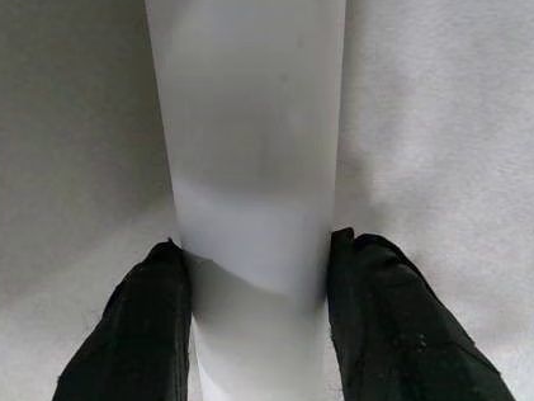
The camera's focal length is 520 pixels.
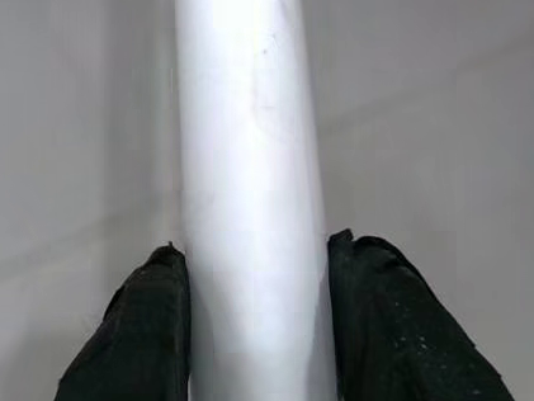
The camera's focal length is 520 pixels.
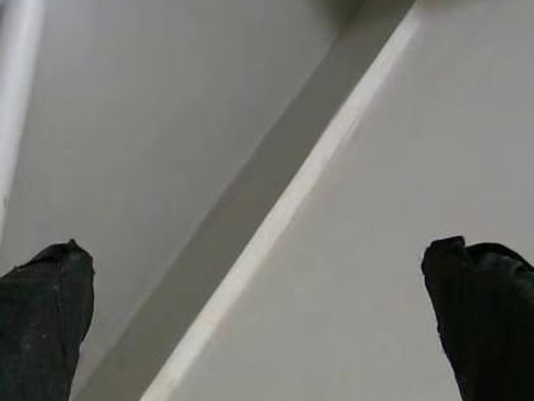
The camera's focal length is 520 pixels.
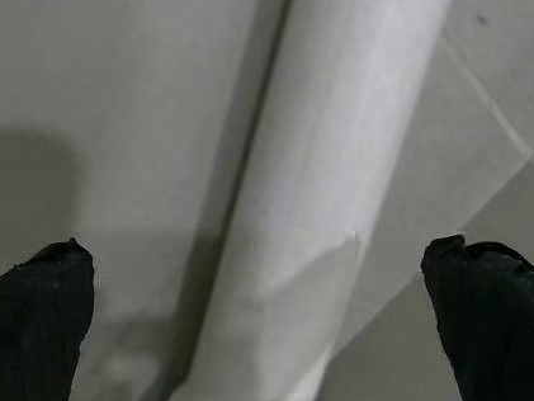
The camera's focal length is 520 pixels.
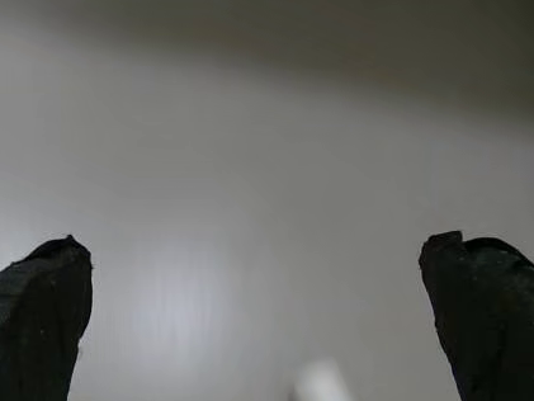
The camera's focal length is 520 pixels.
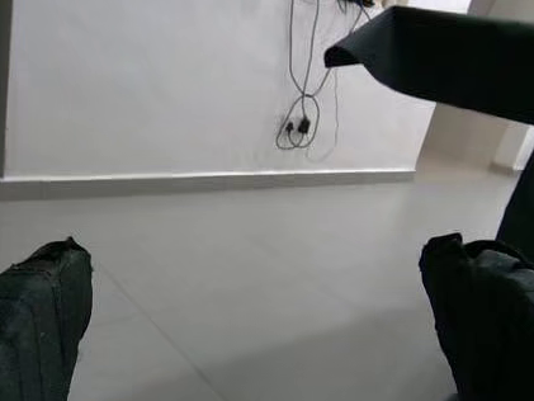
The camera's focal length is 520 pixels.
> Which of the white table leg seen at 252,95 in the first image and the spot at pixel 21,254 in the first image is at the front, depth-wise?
The white table leg seen at 252,95 in the first image.
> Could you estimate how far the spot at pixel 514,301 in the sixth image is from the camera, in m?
0.078 m.
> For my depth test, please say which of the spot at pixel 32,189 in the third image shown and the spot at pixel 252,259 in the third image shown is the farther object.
The spot at pixel 252,259 in the third image shown.
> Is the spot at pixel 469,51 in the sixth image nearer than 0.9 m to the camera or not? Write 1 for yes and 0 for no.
1
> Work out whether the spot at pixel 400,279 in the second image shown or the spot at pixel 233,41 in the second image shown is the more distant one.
The spot at pixel 233,41 in the second image shown.
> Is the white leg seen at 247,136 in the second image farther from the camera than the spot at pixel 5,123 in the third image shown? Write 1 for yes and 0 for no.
0
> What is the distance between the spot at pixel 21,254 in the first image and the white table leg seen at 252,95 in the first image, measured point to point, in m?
0.071 m.
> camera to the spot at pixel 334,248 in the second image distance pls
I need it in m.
0.097 m.
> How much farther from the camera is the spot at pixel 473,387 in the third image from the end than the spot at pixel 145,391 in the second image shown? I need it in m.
0.026 m.
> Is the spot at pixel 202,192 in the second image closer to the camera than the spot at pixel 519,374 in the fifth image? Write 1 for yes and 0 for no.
0
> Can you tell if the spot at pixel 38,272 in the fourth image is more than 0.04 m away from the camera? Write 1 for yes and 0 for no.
1
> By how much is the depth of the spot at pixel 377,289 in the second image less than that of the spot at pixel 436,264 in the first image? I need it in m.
0.039 m.
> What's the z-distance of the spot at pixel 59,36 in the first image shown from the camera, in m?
0.085 m.
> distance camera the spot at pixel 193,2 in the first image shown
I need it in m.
0.066 m.
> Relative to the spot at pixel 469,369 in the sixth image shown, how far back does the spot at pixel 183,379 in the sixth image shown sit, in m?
0.894 m.
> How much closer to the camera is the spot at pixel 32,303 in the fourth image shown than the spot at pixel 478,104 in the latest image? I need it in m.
0.534 m.
